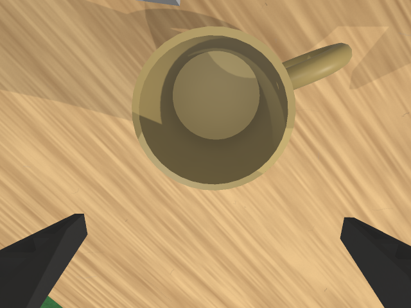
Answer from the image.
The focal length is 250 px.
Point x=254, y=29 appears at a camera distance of 164 mm.
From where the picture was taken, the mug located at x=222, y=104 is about 176 mm away.
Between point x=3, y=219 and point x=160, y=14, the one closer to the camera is point x=160, y=14.
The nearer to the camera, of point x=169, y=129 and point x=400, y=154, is point x=169, y=129.
